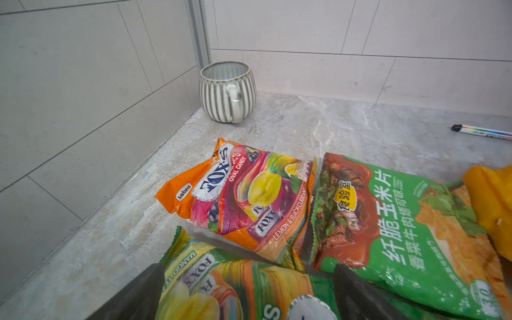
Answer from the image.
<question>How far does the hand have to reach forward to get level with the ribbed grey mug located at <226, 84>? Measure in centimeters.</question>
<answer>23.9 cm</answer>
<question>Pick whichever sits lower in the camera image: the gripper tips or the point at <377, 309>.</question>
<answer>The point at <377, 309></answer>
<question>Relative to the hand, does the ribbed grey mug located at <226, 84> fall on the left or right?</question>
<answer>Left</answer>
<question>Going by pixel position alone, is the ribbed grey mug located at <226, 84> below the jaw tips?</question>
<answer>No</answer>
